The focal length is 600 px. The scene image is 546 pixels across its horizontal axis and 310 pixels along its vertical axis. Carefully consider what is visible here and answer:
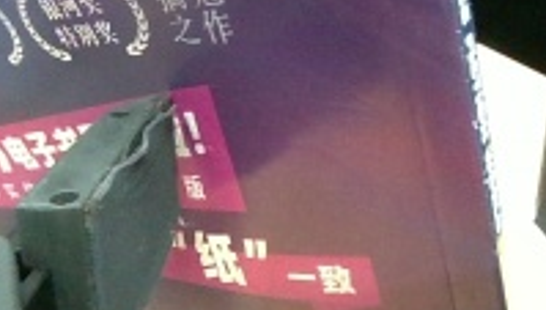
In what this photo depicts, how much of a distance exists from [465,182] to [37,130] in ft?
0.302

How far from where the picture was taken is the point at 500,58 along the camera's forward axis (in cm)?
56.2

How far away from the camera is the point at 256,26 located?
0.095 m

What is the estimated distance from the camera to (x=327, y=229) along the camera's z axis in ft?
0.332

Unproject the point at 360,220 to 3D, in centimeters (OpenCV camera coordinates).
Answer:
(1.4, 1.0, 9.6)

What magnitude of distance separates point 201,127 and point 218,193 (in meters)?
0.013

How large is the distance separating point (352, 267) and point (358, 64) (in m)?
0.035

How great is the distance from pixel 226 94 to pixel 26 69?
4.4 cm

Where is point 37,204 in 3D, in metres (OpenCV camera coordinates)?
(-0.027, 0.006, 0.071)

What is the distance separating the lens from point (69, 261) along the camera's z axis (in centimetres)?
7.2

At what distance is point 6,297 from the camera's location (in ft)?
0.206

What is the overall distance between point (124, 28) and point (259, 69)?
3.0cm

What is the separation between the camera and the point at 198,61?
0.338ft

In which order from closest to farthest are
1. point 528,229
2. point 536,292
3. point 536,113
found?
point 536,292 < point 528,229 < point 536,113

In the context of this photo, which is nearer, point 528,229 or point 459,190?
point 459,190

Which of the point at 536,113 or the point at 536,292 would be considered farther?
the point at 536,113

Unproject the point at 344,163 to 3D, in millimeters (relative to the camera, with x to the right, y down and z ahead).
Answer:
(11, 1, 95)

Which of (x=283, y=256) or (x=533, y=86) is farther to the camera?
(x=533, y=86)

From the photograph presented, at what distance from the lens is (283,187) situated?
0.340ft

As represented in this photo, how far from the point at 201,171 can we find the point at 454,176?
43mm

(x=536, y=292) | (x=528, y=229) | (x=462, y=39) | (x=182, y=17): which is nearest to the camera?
(x=462, y=39)

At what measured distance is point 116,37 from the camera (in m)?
0.114

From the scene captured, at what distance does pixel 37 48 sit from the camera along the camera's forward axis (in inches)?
4.43
